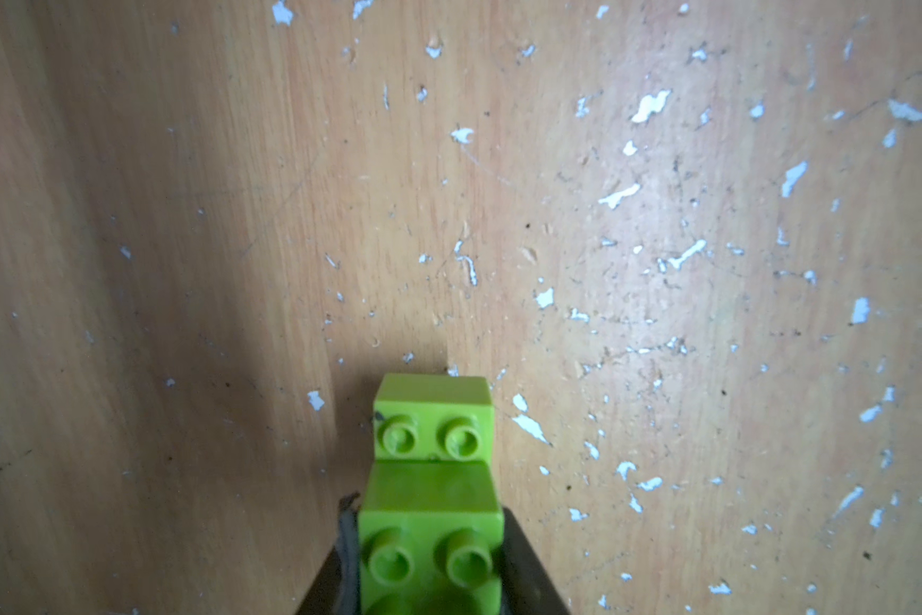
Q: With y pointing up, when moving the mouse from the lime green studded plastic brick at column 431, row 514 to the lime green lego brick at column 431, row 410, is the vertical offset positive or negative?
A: positive
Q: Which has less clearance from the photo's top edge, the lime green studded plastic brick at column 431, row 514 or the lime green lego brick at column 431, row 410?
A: the lime green lego brick
